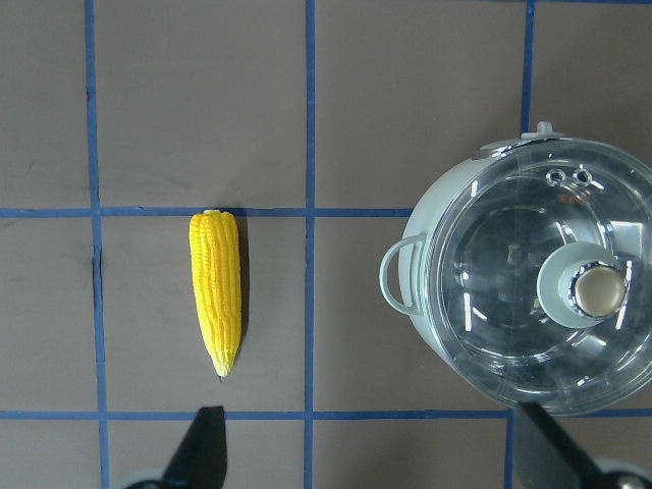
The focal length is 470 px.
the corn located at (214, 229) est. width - 5 centimetres
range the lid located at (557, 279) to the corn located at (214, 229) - 32 centimetres
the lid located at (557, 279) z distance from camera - 37 centimetres
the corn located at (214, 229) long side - 18 centimetres
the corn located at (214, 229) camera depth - 49 centimetres
